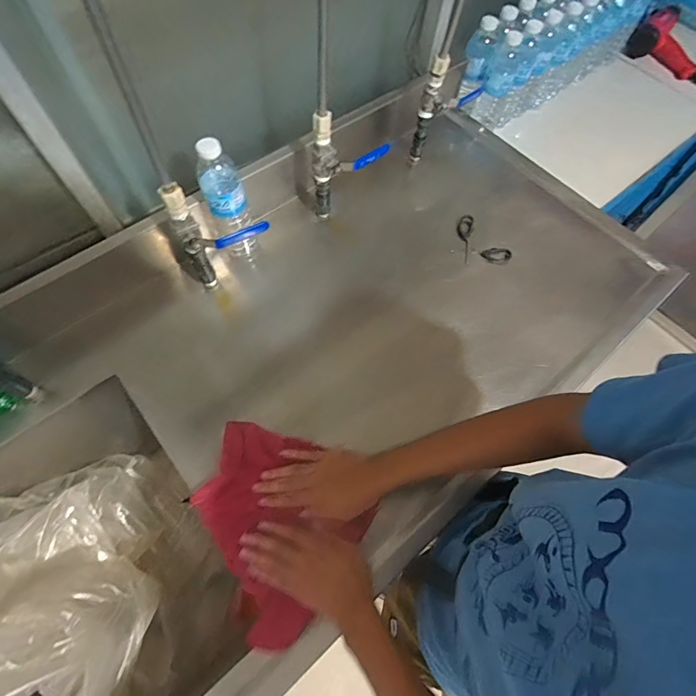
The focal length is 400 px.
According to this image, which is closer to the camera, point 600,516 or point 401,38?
point 600,516

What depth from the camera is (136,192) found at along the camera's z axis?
67.4 centimetres

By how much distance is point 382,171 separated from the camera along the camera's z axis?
896mm

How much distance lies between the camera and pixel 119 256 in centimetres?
65.3

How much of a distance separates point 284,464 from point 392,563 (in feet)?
0.66

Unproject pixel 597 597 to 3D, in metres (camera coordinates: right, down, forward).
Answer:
(0.156, 0.156, 0.250)

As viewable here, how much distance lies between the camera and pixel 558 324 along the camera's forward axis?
0.71m

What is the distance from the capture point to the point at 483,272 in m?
0.73

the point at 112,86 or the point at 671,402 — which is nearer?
the point at 671,402

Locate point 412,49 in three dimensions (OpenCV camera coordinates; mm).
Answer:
(125, -583, 780)

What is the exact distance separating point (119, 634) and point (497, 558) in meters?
0.54

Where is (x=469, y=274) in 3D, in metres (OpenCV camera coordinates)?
(0.221, -0.133, 0.730)

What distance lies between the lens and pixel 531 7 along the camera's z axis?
2.788 feet

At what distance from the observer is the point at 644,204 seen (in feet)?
4.25

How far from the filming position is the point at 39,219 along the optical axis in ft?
2.07

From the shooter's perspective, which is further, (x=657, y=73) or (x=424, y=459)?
(x=657, y=73)

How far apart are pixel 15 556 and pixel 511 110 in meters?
1.31

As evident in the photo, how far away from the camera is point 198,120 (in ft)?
3.02

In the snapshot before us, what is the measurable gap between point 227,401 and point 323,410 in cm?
16.2

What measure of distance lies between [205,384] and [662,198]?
1457mm

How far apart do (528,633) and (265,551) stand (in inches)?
12.91

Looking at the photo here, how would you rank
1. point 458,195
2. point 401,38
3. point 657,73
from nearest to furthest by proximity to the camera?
point 401,38 → point 458,195 → point 657,73

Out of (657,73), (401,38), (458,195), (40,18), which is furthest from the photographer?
(657,73)
